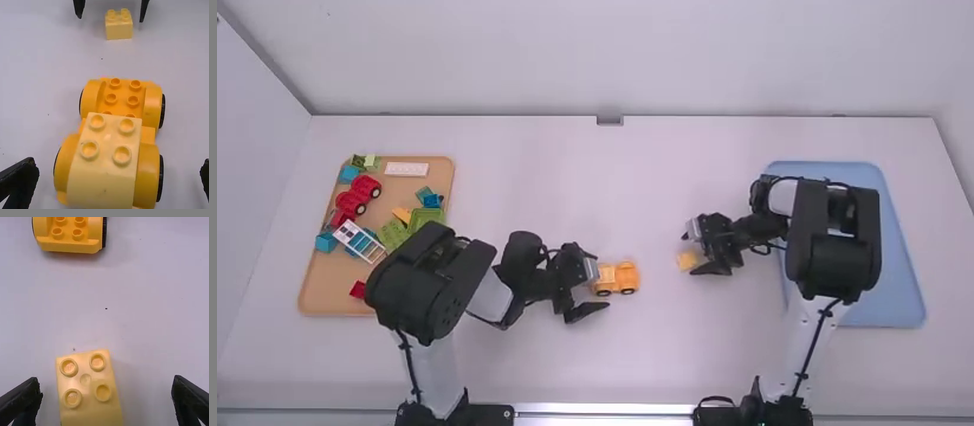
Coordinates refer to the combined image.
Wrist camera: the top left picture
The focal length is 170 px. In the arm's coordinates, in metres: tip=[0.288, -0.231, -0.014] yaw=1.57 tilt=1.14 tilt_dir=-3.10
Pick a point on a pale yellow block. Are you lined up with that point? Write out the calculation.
Pale yellow block: pixel (110, 161)
Spot straight below the gripper: (118, 167)
Gap right in the image ≈ -0.003 m
Gap up in the image ≈ -0.003 m
Image right, in the arm's axes = (cos(yaw), sin(yaw)) = (cos(1.57), sin(1.57)) = (0.001, 1.000)
Image up, in the arm's axes = (-sin(yaw), cos(yaw)) = (-1.000, 0.001)
Move = gap right × image right + gap up × image up = -0.003 × (0.001, 1.000) + (-0.003) × (-1.000, 0.001) = (0.003, -0.003) m
New position = tip + move = (0.288, -0.231) + (0.003, -0.003) = (0.291, -0.234) m
Length of the move = √(0.003² + (-0.003)²) = 0.004 m
Lined up (within 0.02 m)? 0.004 < 0.02, so yes
